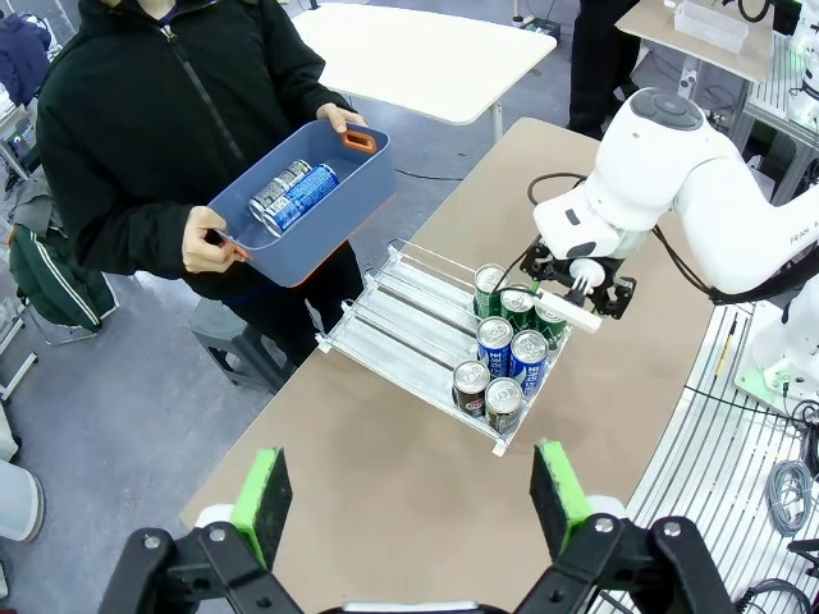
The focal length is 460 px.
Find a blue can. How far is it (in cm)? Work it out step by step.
Location: (527, 363)
Edge pixels: (511, 363), (547, 363)
Apparent size = 547 - 511 = 36 px
Real size ≈ 5.1 cm
Distance from the camera = focal length * real size / apparent size = 460 * 5.1 / 36 = 65.2 cm
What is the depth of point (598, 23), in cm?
157.2
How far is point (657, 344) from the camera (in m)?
0.734
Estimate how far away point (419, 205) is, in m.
2.251
